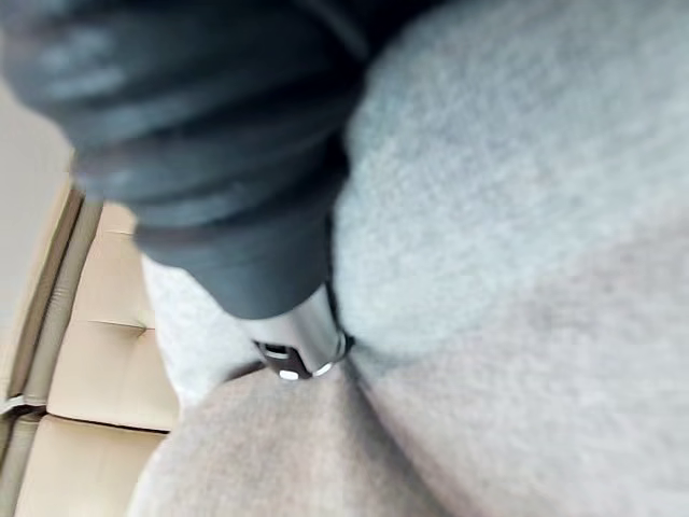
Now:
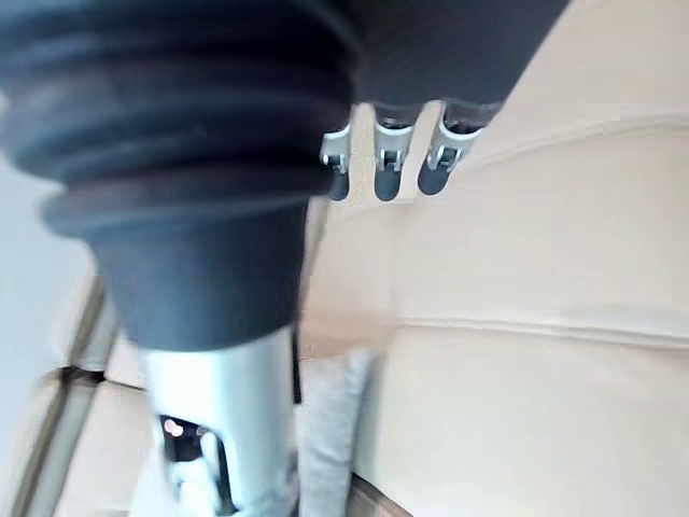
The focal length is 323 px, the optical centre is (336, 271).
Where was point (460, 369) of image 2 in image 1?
hidden
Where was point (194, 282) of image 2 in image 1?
moved
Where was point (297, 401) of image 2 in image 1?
on the gripper
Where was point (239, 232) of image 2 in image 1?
on the gripper
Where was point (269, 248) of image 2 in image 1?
on the gripper
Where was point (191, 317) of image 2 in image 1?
moved
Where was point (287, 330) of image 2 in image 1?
on the gripper
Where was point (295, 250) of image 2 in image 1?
on the gripper
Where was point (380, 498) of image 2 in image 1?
hidden
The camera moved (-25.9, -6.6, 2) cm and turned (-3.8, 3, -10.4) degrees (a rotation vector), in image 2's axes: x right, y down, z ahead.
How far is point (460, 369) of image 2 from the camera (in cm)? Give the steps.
Same point in image 1: hidden, so can't triangulate
Depth by eye: about 32.6 cm
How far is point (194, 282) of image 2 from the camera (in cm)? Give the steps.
Same point in image 1: it moved, so can't triangulate
Depth by eye: about 6.3 cm
